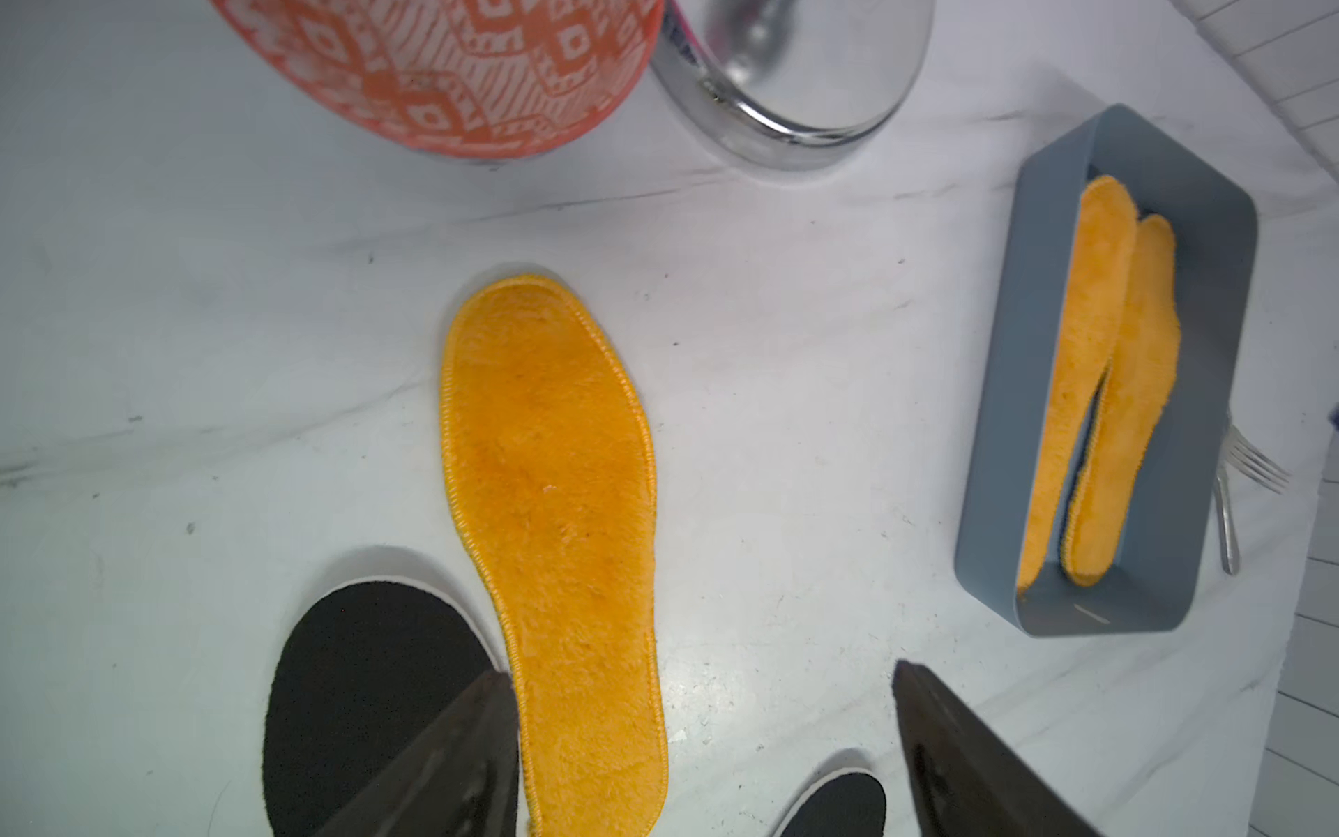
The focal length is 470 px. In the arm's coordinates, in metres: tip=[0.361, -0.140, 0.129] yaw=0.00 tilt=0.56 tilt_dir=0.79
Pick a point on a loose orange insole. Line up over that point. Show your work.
Loose orange insole: at (550, 508)
Going straight down, the gripper lands at: (581, 529)
Offset right in the picture ≈ -0.012 m
Offset up in the picture ≈ 0.010 m
Picture right, in the arm's axes = (cos(yaw), sin(yaw)) = (cos(0.00), sin(0.00)) = (1.000, 0.000)
Picture up, in the arm's axes = (-sin(yaw), cos(yaw)) = (0.000, 1.000)
Move = offset right × picture right + offset up × picture up = -0.012 × (1.000, 0.000) + 0.010 × (0.000, 1.000) = (-0.012, 0.010) m
New position = tip + move = (0.361, -0.140) + (-0.012, 0.010) = (0.349, -0.130) m
Distance to move = √((-0.012)² + 0.010²) = 0.016 m
Lined up already (within 0.02 m)? 0.016 < 0.02, so yes
